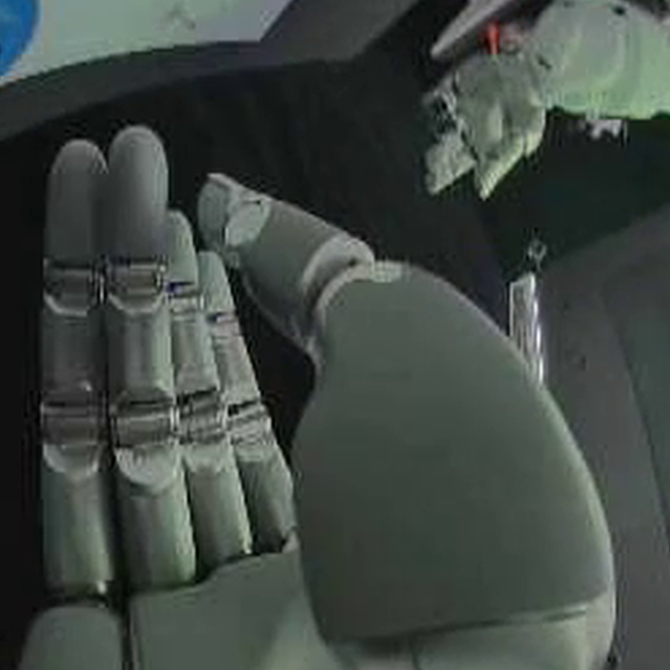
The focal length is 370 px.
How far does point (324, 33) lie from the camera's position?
498 millimetres

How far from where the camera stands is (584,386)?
73.58 inches

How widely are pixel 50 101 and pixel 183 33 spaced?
12.0 centimetres

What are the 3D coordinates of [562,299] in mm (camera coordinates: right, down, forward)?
(1712, -212, 2446)

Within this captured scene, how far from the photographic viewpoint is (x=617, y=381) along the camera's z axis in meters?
1.737

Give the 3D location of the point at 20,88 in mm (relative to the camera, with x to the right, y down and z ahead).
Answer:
(-200, -129, 160)

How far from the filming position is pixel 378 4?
518mm

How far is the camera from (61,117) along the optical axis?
22.2 cm

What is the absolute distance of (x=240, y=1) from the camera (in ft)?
0.886

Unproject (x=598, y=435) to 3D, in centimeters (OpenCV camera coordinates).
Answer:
(139.5, 42.0, 162.6)

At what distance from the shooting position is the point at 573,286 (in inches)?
96.21

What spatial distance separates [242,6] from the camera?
0.282m

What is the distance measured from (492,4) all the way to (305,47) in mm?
1278

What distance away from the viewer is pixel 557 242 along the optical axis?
8.945ft
